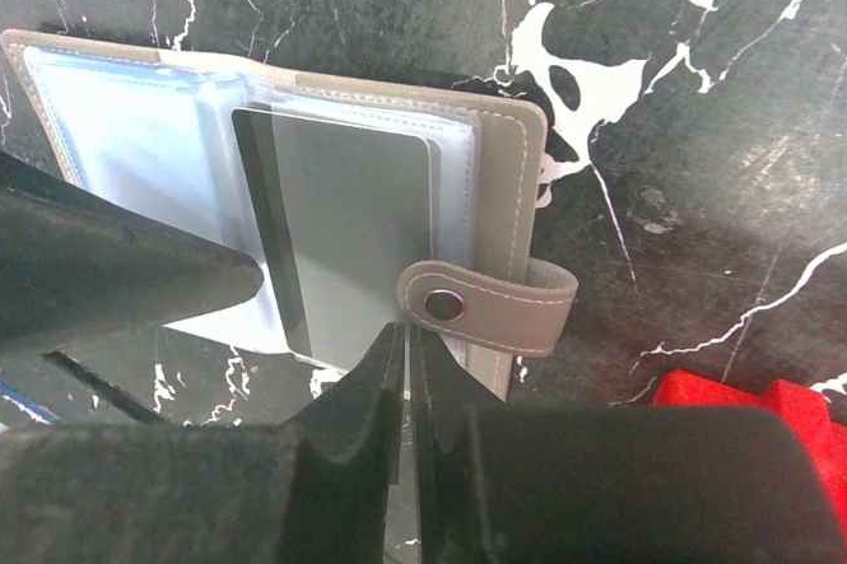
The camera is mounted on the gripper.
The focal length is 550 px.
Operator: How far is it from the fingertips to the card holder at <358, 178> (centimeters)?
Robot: 4.4 centimetres from the fingertips.
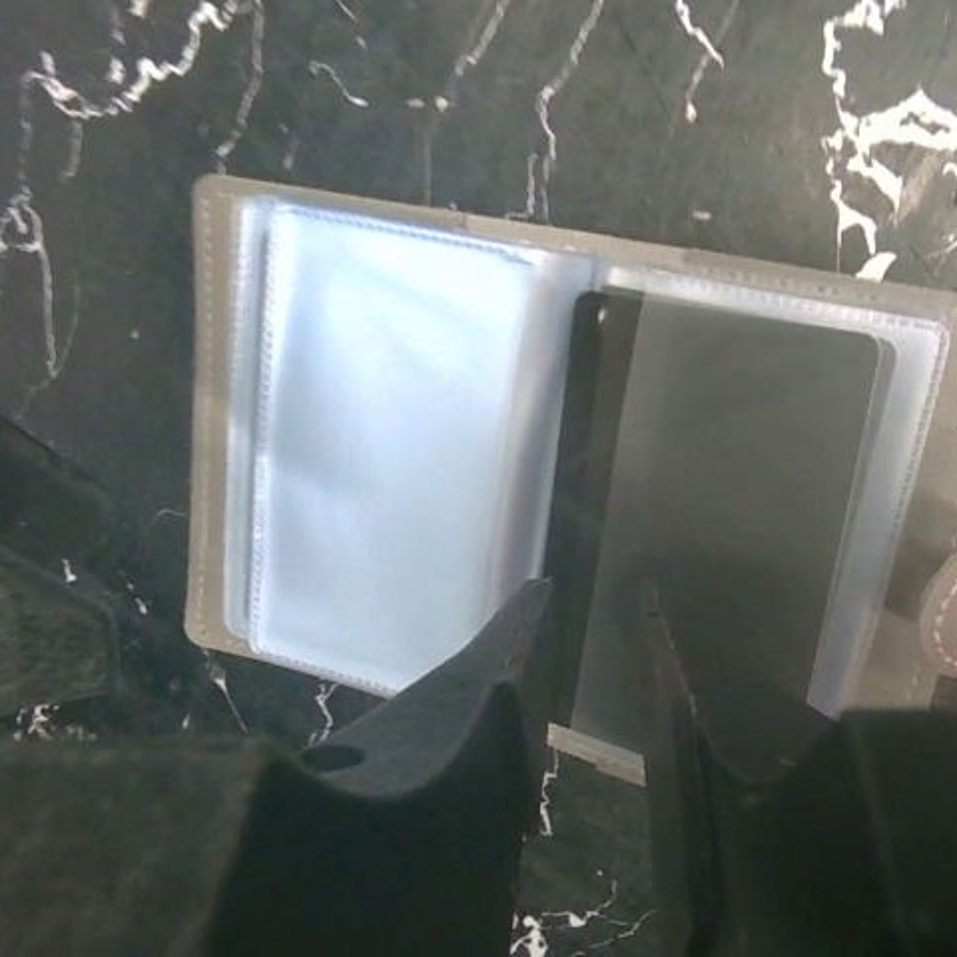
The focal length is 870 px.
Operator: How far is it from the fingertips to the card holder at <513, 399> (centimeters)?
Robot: 4.0 centimetres from the fingertips.
